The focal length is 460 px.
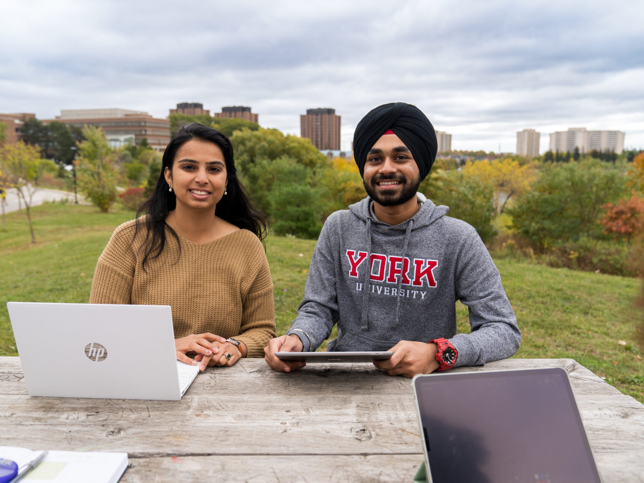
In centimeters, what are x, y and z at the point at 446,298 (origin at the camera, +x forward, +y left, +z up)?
(213, -57, -26)

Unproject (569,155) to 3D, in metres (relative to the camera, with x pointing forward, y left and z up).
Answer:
(28.35, -15.10, 5.25)

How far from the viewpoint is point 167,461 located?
48.0 inches

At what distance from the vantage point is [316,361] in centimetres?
158

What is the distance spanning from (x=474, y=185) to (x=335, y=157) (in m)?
23.2

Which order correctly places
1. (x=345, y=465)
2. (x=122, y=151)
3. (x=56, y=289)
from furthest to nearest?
(x=122, y=151), (x=56, y=289), (x=345, y=465)

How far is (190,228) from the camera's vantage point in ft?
7.78

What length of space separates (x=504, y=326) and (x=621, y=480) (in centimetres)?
73

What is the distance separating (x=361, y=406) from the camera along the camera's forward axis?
1.48 meters

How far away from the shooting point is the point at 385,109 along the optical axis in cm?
213

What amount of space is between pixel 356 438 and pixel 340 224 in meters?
1.19

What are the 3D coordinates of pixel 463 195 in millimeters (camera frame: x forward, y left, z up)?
(17193, -5261, 1715)

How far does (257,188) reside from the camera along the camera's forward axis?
2301 cm

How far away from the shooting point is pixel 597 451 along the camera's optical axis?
130 cm

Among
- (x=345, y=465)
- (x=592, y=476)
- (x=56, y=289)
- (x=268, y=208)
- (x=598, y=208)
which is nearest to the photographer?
(x=592, y=476)

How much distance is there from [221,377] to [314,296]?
2.08ft

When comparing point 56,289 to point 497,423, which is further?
point 56,289

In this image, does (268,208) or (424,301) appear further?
(268,208)

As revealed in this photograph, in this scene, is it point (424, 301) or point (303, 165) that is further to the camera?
point (303, 165)

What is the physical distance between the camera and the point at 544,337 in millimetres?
5120

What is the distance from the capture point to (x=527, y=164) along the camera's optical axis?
31453mm

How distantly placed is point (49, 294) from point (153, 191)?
5.44 metres

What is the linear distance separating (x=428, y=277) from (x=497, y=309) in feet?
1.07
